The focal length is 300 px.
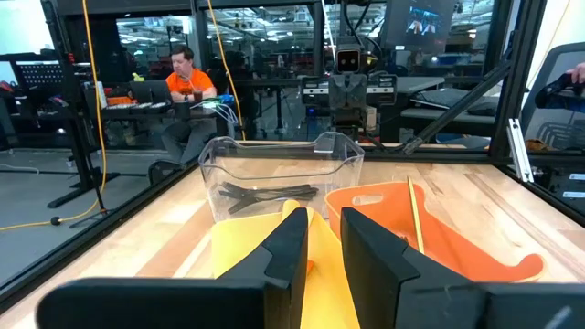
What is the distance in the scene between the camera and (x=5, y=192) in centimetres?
277.4

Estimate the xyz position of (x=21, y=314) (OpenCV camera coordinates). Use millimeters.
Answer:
(-282, 152, 303)

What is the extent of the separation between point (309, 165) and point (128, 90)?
218.2 cm

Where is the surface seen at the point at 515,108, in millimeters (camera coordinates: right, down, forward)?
(488, -131, 647)

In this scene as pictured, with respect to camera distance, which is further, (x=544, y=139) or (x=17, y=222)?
(x=17, y=222)

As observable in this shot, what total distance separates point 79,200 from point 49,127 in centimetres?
66.7

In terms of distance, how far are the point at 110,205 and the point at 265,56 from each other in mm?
2195

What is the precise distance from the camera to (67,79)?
80.03 inches

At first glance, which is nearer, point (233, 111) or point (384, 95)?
point (384, 95)

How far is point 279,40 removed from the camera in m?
3.339

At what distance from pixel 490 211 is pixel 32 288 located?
64.9 cm

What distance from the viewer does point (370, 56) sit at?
1.863 feet

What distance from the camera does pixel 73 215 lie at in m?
2.317

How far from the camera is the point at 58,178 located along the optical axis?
10.138 ft

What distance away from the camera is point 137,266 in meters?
0.375

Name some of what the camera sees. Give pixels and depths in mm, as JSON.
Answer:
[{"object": "table", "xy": [174, 215], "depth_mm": 498}]

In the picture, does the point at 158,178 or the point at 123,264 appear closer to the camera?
the point at 123,264

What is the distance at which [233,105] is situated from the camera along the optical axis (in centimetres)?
254.6
